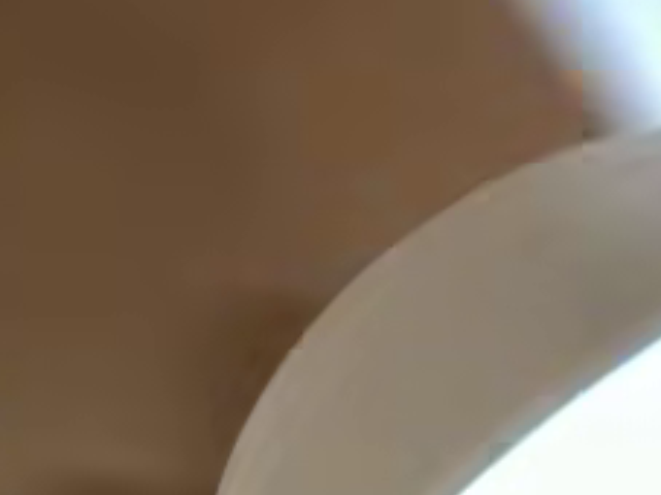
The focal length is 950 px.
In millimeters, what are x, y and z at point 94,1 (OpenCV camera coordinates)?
(-87, -90, 346)

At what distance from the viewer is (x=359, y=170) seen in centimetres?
38.3

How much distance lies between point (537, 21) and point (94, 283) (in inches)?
8.70

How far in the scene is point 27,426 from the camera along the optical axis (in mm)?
321

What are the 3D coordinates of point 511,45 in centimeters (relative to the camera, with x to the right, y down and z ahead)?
(7.4, -8.4, 41.7)

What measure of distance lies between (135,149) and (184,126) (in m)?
0.021

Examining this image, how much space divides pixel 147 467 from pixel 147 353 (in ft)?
0.137

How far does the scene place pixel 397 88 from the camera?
394mm

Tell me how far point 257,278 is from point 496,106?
0.129 metres

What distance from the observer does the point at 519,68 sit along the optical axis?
0.418 meters

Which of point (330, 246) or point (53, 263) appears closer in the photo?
point (53, 263)

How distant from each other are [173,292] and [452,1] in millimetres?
170

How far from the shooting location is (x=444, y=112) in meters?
0.401

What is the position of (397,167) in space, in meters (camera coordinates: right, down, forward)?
(0.025, -0.032, 0.390)

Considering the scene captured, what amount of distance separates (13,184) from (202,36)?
92mm

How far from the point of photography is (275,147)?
0.369 metres

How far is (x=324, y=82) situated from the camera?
1.248 ft

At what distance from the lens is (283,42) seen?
37.5cm

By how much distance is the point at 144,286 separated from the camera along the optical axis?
34.3 cm

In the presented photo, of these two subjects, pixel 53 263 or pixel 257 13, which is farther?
pixel 257 13
